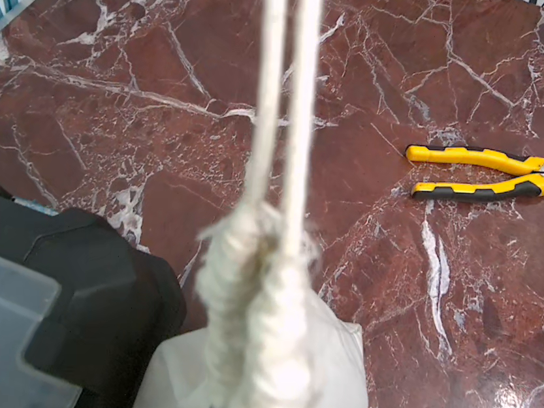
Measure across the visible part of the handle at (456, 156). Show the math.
Physical size ≈ 12.3 cm
Endpoints: (406, 150), (543, 167)
Size in pixels = sqrt((543 - 406)^2 + (167 - 150)^2) = 138 px
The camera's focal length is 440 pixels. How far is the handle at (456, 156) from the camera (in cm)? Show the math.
Distance from the camera = focal length * physical size / size in pixels = 440 * 12.3 / 138 = 39.2 cm
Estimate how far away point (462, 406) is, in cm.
31.9
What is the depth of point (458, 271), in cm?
37.1
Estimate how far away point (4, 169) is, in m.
0.42
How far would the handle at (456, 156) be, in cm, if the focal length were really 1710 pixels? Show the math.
Distance from the camera = focal length * physical size / size in pixels = 1710 * 12.3 / 138 = 152.4 cm
